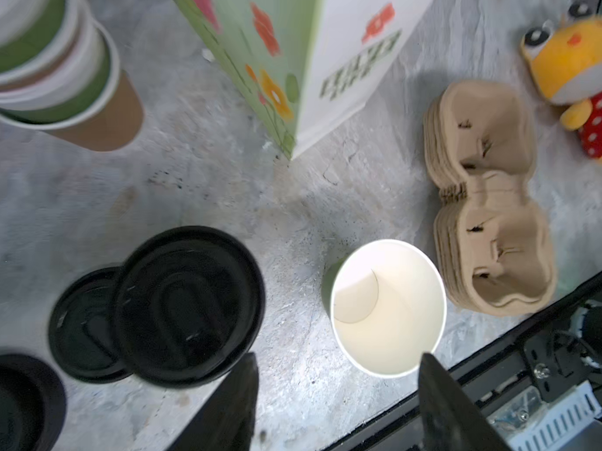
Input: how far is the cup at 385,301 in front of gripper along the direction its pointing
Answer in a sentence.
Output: Projected onto the approach axis, the distance from the fingertips to the cup at 385,301 comes to 16.0cm.
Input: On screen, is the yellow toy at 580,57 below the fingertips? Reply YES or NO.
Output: NO.
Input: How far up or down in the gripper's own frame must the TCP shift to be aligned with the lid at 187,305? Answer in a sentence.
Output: The up/down move of the end effector in its own frame that lines it up with the lid at 187,305 is 3.6cm down.
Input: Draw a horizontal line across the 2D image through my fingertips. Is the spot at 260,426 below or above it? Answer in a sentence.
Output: In the 2D image, the spot at 260,426 is below the fingertips.
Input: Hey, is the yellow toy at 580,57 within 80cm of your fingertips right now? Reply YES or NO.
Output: YES
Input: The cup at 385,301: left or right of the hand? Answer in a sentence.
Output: Measured against the claw, the cup at 385,301 lies right.
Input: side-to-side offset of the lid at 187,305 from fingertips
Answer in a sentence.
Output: The off-center distance of the lid at 187,305 from the gripper centerline is 8.2cm left.
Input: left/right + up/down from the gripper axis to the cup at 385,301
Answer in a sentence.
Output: To line the gripper up with the cup at 385,301 in its own frame, it should move 5.2cm right and 13.2cm down.
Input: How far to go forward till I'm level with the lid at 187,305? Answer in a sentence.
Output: Counting only the direction the gripper points, the lid at 187,305 is ahead of the jaw tips by 6.2cm.
